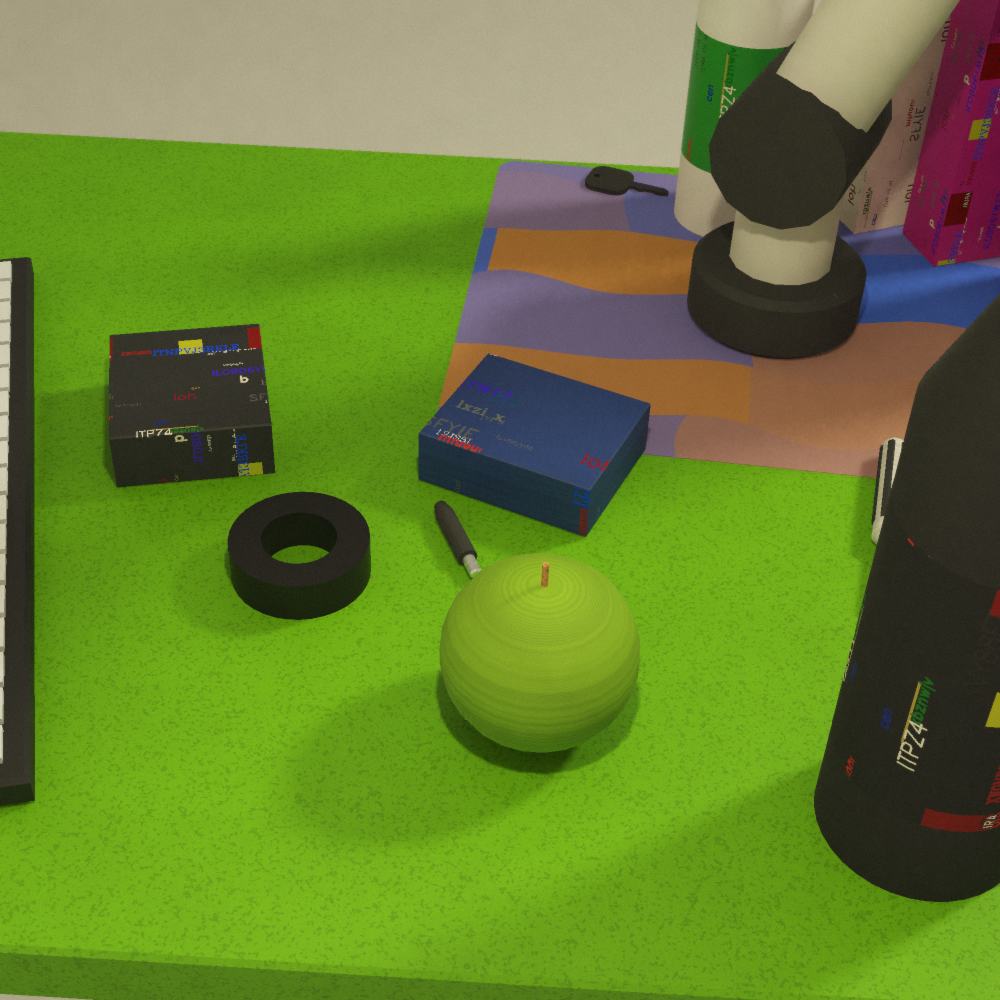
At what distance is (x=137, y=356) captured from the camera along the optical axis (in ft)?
2.432

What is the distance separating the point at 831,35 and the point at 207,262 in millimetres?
351

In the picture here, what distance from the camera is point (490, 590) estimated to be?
577 mm

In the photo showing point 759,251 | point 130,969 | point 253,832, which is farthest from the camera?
point 759,251

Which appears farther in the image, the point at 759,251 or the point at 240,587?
the point at 759,251

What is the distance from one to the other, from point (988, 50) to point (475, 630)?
435 millimetres

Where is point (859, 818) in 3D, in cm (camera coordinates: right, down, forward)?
(12.5, 11.1, 55.2)

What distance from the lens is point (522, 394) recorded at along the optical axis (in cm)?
72.9

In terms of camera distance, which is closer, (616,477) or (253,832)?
(253,832)

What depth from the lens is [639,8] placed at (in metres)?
3.270

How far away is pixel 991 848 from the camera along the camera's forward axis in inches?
21.35

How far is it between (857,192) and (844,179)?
0.164 m

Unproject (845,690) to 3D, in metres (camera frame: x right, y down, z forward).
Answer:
(0.119, 0.066, 0.544)

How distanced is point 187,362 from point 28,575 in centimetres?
13.8

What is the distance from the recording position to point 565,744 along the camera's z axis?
58.0cm

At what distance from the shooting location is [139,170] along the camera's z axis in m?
0.931

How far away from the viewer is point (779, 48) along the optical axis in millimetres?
818
